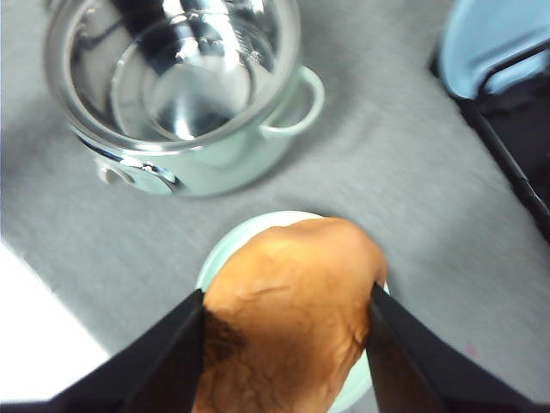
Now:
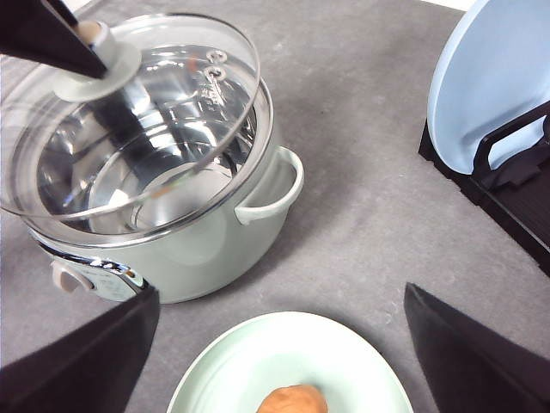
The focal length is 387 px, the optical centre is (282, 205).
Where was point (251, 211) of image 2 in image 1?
[274, 130]
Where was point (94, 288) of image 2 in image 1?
[133, 182]
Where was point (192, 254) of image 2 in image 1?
[220, 161]
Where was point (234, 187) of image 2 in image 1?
[261, 107]
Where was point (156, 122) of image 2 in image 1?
[175, 12]
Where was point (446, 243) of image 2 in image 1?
[437, 159]
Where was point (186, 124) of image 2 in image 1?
[207, 18]
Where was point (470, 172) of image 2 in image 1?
[469, 96]
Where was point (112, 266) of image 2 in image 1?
[151, 168]
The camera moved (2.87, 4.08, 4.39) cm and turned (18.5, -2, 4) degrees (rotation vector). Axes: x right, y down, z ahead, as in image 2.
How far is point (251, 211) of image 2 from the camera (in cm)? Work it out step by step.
Match in image 1: (274, 130)
Lens distortion: small
Without the rotation = (274, 130) rotated by (-18.5, 2, -4) degrees = (287, 256)
Parallax in y = 256 − 211 = 45 px
Pixels from centre = 256 − 205 = 51 px
Depth = (focal length × move down − pixels from centre × move ahead) ÷ parallax = (387 × 4.08 − 51 × 4.39) ÷ 45 = (1578.96 − 223.89) ÷ 45 = 1355.07 ÷ 45 = 30.1 cm
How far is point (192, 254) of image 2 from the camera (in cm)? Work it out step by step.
Match in image 1: (220, 161)
Lens distortion: small
Without the rotation = (220, 161) rotated by (-18.5, 2, -4) degrees = (234, 291)
Parallax in x = 234 − 192 = 42 px
Pixels from centre = 234 − 282 = -48 px
Depth = (focal length × move right − pixels from centre × move ahead) ÷ parallax = (387 × 2.87 − (-48) × 4.39) ÷ 42 = (1110.69 − (-210.72)) ÷ 42 = 1321.41 ÷ 42 = 31.5 cm
